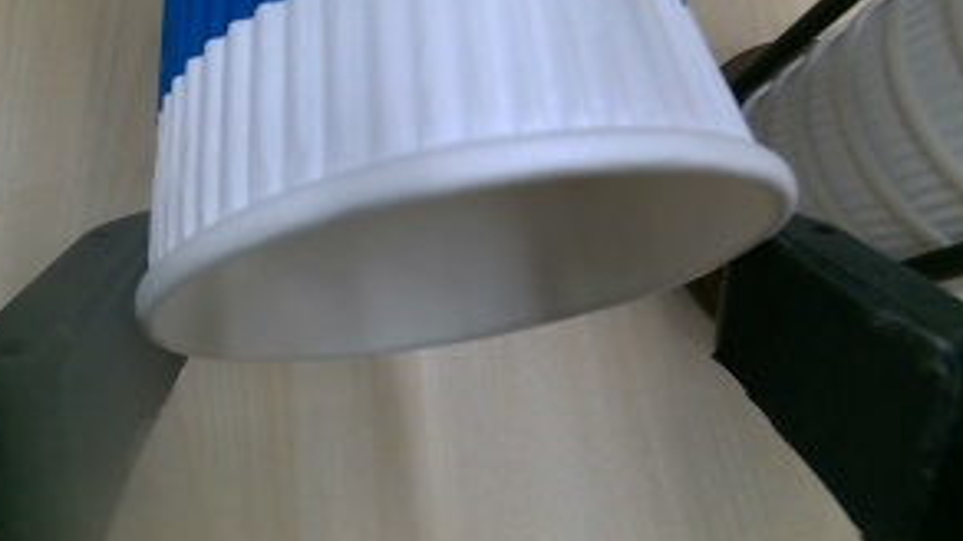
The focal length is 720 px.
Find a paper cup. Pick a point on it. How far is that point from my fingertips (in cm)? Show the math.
Where the fingertips would meet: at (441, 245), depth ≈ 11.2 cm
Paper cup: at (460, 159), depth ≈ 5.2 cm
Forward = object depth − fingertip depth = 5.2 − 11.2 = -6.0 cm
Right of the fingertips ≈ -0.3 cm
Down from the fingertips ≈ -1.0 cm
Straight-line distance = √(forward² + right² + down²) = √((-6.0)² + (-0.3)² + (-1.0)²) = 6.1 cm
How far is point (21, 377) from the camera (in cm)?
6.4
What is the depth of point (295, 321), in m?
0.093
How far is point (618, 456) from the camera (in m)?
0.185
